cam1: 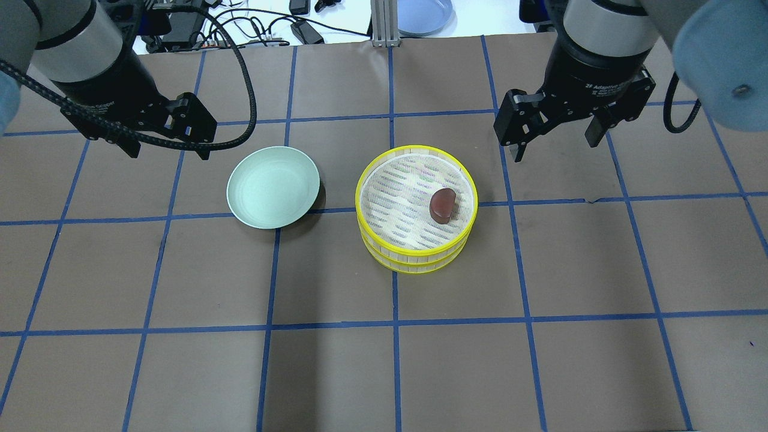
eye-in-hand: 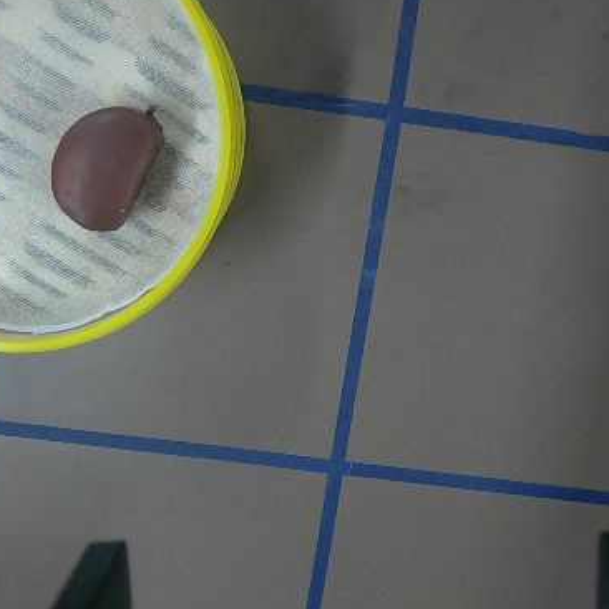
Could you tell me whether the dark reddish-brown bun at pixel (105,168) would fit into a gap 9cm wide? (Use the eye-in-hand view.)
yes
